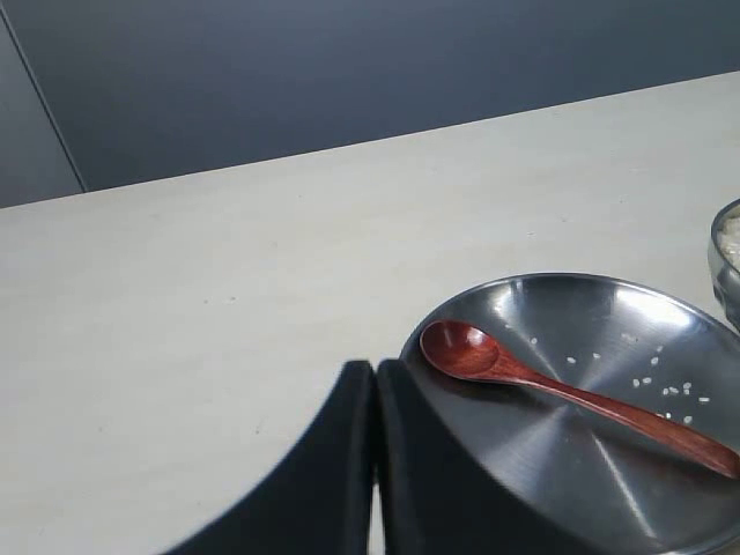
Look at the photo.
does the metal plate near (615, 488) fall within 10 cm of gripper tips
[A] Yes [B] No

[B]

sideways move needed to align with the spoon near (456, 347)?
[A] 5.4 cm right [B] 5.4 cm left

[A]

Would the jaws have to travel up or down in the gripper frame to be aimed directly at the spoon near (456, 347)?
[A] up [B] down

[B]

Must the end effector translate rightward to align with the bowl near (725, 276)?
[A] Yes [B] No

[A]

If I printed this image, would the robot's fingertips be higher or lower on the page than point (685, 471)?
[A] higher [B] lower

[A]

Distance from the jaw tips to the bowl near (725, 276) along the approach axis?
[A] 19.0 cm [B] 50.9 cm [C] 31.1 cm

[A]

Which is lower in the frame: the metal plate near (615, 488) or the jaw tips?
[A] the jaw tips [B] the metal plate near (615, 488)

[B]

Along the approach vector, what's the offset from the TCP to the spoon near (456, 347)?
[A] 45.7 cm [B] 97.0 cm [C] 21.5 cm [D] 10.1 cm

[C]

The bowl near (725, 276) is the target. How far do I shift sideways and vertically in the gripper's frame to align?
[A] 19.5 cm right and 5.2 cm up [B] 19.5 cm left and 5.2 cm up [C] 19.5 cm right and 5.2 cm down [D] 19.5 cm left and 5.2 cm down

[C]

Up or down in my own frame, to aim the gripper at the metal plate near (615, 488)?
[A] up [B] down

[B]

